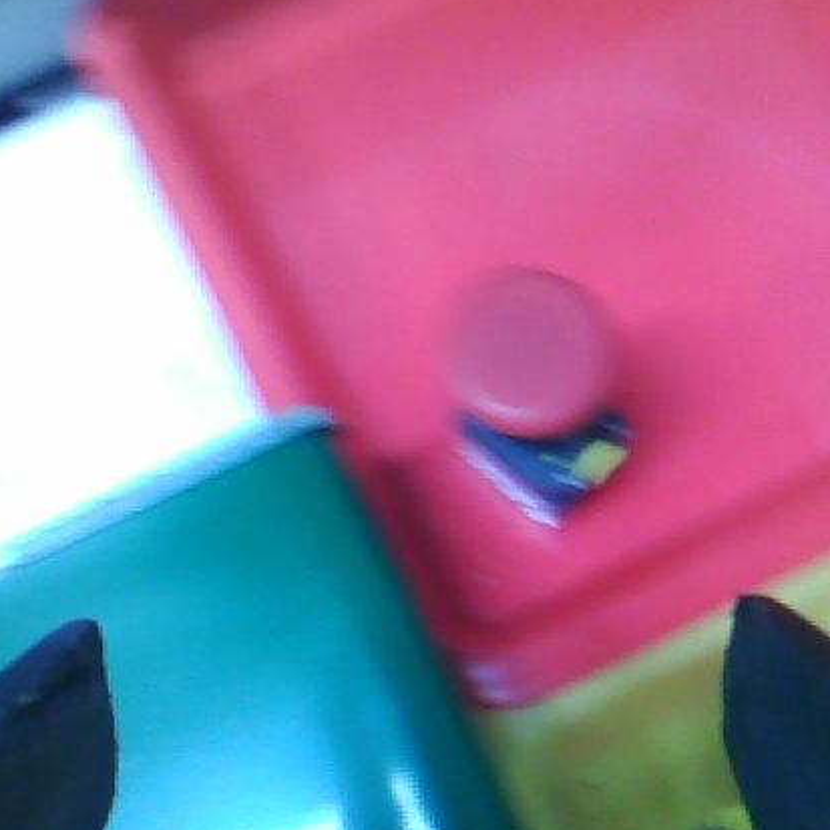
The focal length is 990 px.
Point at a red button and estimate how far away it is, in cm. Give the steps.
Location: (531, 346)
Opposite edges: (531, 270), (531, 437)
Apparent span = 437 - 270 = 167 px
True span: about 3.7 cm
Distance from the camera = focal length * true span / apparent span = 990 * 3.7 / 167 = 21.9 cm
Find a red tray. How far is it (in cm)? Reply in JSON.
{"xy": [786, 157], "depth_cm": 31.1}
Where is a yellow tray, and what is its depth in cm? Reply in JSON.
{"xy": [611, 768], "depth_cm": 25.8}
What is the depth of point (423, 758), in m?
0.201
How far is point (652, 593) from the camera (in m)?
0.243
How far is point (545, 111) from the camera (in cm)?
32.9
